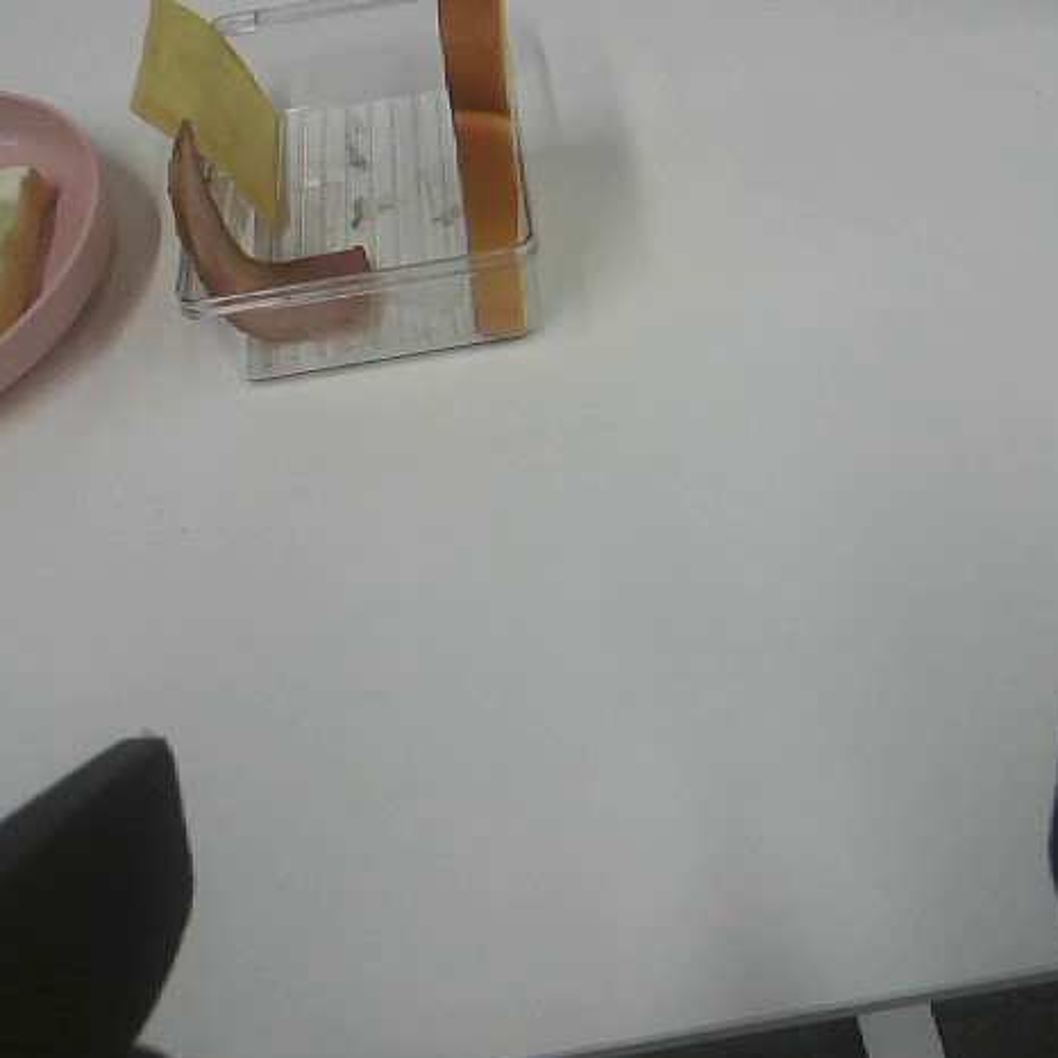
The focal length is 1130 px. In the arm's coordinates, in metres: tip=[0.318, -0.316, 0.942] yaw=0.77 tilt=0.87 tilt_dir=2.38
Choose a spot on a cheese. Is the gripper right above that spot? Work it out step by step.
Cheese: at (194, 78)
Going straight down, the gripper lands at: (616, 1002)
Error right in the picture ~ -0.167 m
Error up in the picture ~ 0.347 m
Picture right, in the arm's axes = (cos(yaw), sin(yaw)) = (cos(0.77), sin(0.77)) = (0.718, 0.696)
Picture up, in the arm's axes = (-sin(yaw), cos(yaw)) = (-0.696, 0.718)
Move = error right * picture right + error up * picture up = -0.167 * (0.718, 0.696) + 0.347 * (-0.696, 0.718) = (-0.361, 0.133) m
Target = tip + move = (0.318, -0.316) + (-0.361, 0.133) = (-0.043, -0.183) m
Distance to move = sqrt((-0.361)**2 + 0.133**2) = 0.385 m
Lined up (within 0.02 m)? 0.385 >= 0.02, so no
